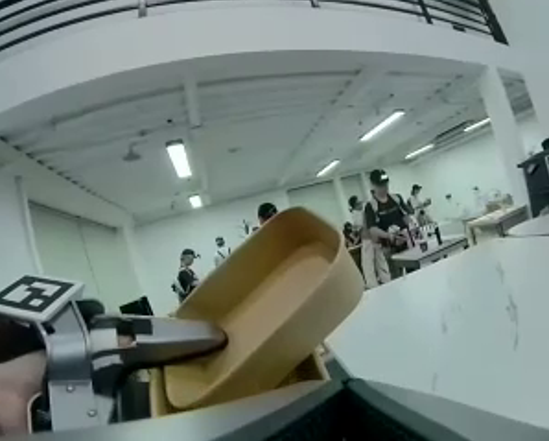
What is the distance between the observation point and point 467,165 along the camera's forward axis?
189.35 inches

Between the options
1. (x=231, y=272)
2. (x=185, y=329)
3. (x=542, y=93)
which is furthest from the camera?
(x=542, y=93)

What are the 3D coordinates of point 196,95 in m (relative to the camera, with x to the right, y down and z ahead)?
(-0.792, -1.213, 2.704)

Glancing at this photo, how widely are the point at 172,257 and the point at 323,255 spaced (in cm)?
606.4

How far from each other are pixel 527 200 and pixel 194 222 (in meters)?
5.883

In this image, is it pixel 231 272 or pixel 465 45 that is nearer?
pixel 231 272

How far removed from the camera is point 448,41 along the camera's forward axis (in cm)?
268.3

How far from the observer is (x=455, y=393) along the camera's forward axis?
0.762 feet

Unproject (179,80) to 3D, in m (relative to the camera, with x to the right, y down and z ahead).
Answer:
(-0.842, -1.185, 2.332)

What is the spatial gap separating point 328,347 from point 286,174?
5.145 meters

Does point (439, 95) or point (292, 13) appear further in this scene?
point (439, 95)

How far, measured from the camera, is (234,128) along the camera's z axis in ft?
13.436

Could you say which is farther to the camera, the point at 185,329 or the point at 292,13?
the point at 292,13

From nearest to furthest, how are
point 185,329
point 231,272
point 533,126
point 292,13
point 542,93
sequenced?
point 185,329 → point 231,272 → point 292,13 → point 542,93 → point 533,126

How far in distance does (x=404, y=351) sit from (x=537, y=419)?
236 mm

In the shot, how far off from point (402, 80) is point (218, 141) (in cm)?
289.6

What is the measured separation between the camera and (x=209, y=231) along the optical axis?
19.621ft

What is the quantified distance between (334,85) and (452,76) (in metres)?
1.990

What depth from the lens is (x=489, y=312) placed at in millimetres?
366

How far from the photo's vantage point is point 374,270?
4469mm

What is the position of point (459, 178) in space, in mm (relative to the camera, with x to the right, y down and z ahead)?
(3758, -971, 4924)

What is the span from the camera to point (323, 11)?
91.92 inches

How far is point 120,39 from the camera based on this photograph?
1.953 meters
